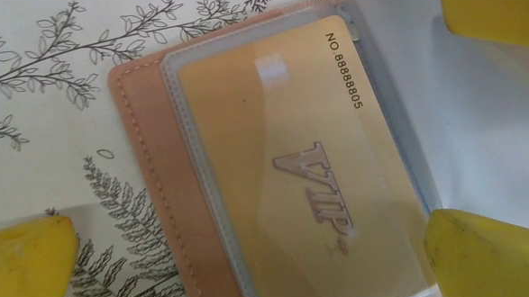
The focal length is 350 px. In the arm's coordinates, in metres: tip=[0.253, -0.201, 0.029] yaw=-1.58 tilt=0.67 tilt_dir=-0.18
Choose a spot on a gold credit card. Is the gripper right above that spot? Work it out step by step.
Gold credit card: pixel (313, 183)
Spot straight below the gripper: (247, 227)
Gap right in the picture ≈ 0.018 m
Gap up in the picture ≈ 0.012 m
Picture right, in the arm's axes = (cos(yaw), sin(yaw)) = (cos(-1.58), sin(-1.58)) = (-0.009, -1.000)
Picture up, in the arm's axes = (-sin(yaw), cos(yaw)) = (1.000, -0.009)
Move = gap right * picture right + gap up * picture up = 0.018 * (-0.009, -1.000) + 0.012 * (1.000, -0.009) = (0.012, -0.018) m
New position = tip + move = (0.253, -0.201) + (0.012, -0.018) = (0.265, -0.219) m
Length of the move = sqrt(0.012^2 + (-0.018)^2) = 0.022 m
Lined up (within 0.02 m)? 0.022 >= 0.02, so no
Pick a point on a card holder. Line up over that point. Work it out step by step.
Card holder: pixel (146, 165)
Spot straight below the gripper: (247, 227)
Gap right in the picture ≈ -0.030 m
Gap up in the picture ≈ 0.018 m
Picture right, in the arm's axes = (cos(yaw), sin(yaw)) = (cos(-1.58), sin(-1.58)) = (-0.009, -1.000)
Picture up, in the arm's axes = (-sin(yaw), cos(yaw)) = (1.000, -0.009)
Move = gap right * picture right + gap up * picture up = -0.030 * (-0.009, -1.000) + 0.018 * (1.000, -0.009) = (0.018, 0.030) m
New position = tip + move = (0.253, -0.201) + (0.018, 0.030) = (0.271, -0.171) m
Length of the move = sqrt(0.018^2 + 0.030^2) = 0.035 m
Already lined up (within 0.02 m)? 0.035 >= 0.02, so no
